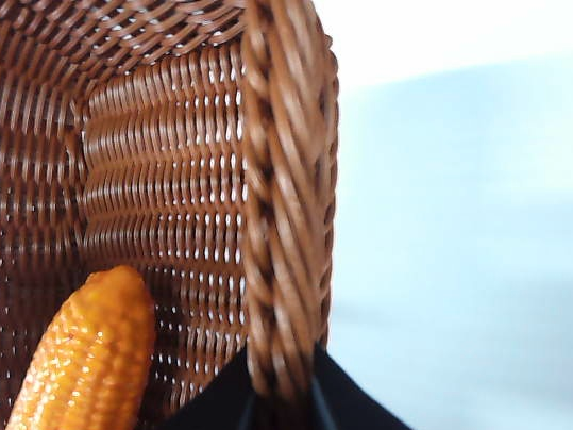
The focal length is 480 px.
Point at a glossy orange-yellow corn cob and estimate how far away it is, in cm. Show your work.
Position in the image: (87, 363)
Edge pixels: (38, 346), (143, 389)
Size in pixels = sqrt((143 - 38)^2 + (389 - 346)^2) = 113 px
Actual size: about 4.4 cm
Distance = focal length * actual size / size in pixels = 480 * 4.4 / 113 = 18.7 cm
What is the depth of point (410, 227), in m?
0.32
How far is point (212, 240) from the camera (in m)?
0.20
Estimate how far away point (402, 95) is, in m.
0.35
